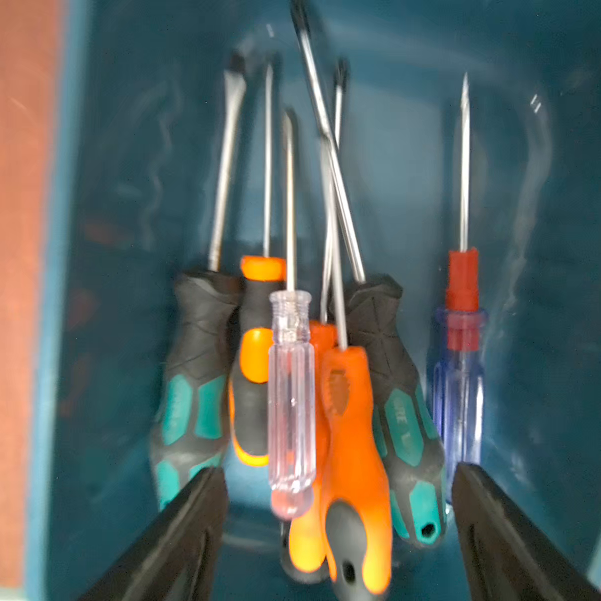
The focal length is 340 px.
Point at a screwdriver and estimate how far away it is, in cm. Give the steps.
Location: (189, 430)
Opposite edges: (177, 277), (241, 287)
Size in pixels = sqrt((241 - 177)^2 + (287 - 277)^2) = 65 px
True size ≈ 2.3 cm
Distance from the camera = focal length * true size / size in pixels = 340 * 2.3 / 65 = 12.0 cm
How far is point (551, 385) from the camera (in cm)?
12.3
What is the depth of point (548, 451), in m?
0.120
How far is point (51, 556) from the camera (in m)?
0.097
